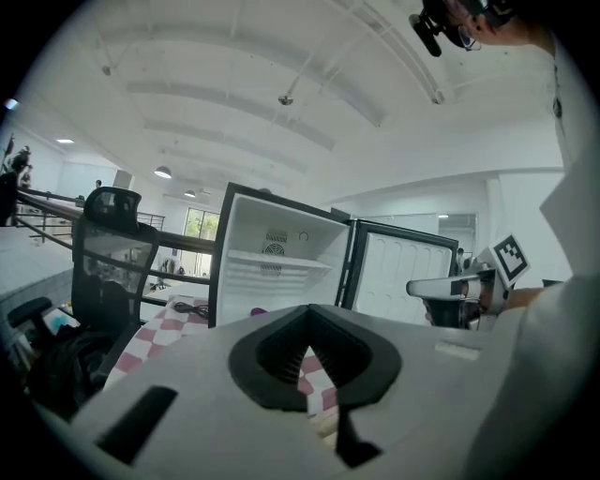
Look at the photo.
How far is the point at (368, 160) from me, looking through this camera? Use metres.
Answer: That's 2.304 metres.
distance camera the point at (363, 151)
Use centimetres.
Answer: 243.9 centimetres or so.
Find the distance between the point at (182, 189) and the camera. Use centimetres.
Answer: I'd say 429.8 centimetres.
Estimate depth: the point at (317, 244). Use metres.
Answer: The camera is 0.631 metres from the point at (317, 244).
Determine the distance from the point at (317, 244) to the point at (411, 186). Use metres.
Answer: Estimated: 2.003 metres.
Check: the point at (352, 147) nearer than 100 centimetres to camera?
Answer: No
